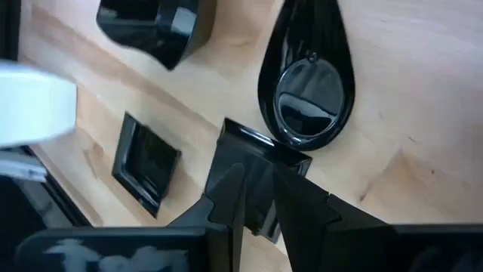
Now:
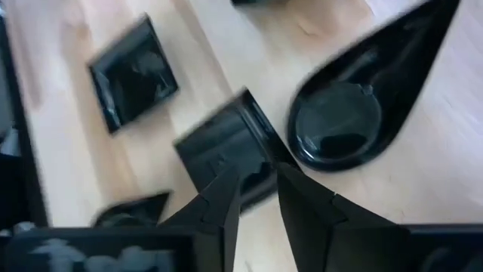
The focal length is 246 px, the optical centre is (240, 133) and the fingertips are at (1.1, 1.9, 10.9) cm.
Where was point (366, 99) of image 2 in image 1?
[316, 65]
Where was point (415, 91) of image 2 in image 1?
[342, 33]
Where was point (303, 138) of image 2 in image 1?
[287, 129]
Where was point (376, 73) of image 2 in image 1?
[312, 39]
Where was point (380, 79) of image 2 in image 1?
[317, 41]
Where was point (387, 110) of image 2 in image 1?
[336, 64]
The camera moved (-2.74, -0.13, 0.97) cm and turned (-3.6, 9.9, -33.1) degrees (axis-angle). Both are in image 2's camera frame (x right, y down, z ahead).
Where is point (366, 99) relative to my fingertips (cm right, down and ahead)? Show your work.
In image 1: (316, 65)
Lens distortion: small
Corrected for the turn = (316, 65) rotated by (3.6, -9.9, 33.1) degrees = (302, 92)
Disparity in x = 302 - 366 = -64 px
Pixels from centre = 302 - 240 = 62 px
Depth = (focal length · move right - pixels from centre · move ahead) / disparity = (246 · (-2.74) - 62 · 0.97) / (-64) = (-674.04 - 60.14) / (-64) = -734.18 / (-64) = 11.5 cm
Right of the camera = (x - centre x) · depth / focal length = (366 - 240) · 11.5 / 246 = 5.9 cm
Down from the camera = (y - centre y) · depth / focal length = (99 - 133) · 11.5 / 246 = -1.6 cm
Offset = (right, down, depth) - fingertips = (5.9, -1.6, 11.5) - (1.1, 1.9, 10.9) = (4.8, -3.5, 0.6) cm
Is that point where the fingertips would close? no
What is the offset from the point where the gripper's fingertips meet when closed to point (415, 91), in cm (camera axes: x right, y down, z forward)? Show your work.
In image 1: (342, 33)
Lens distortion: small
Corrected for the turn = (342, 33) rotated by (3.6, -9.9, 33.1) degrees = (338, 81)
Disparity in x = 338 - 415 = -77 px
Pixels from centre = 338 - 240 = 98 px
Depth = (focal length · move right - pixels from centre · move ahead) / disparity = (246 · (-2.74) - 98 · 0.97) / (-77) = (-674.04 - 95.06) / (-77) = -769.1 / (-77) = 10.0 cm
Right of the camera = (x - centre x) · depth / focal length = (415 - 240) · 10.0 / 246 = 7.1 cm
Down from the camera = (y - centre y) · depth / focal length = (91 - 133) · 10.0 / 246 = -1.7 cm
Offset = (right, down, depth) - fingertips = (7.1, -1.7, 10.0) - (1.1, 1.9, 10.9) = (6.0, -3.6, -0.9) cm
Is that point where the fingertips would close? no
